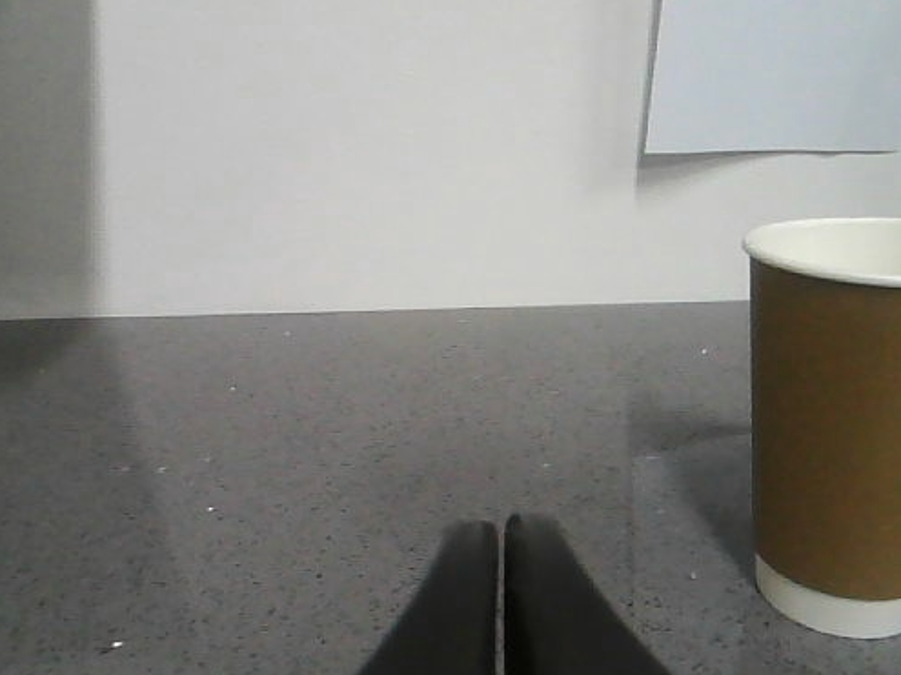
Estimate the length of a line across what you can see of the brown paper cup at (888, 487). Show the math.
Actual size ~ 14.8 cm
Edge pixels: (888, 219), (888, 635)
Size in the image = 635 - 219 = 416 px
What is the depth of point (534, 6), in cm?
62.3
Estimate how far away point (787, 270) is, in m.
0.28
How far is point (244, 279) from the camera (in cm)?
66.7
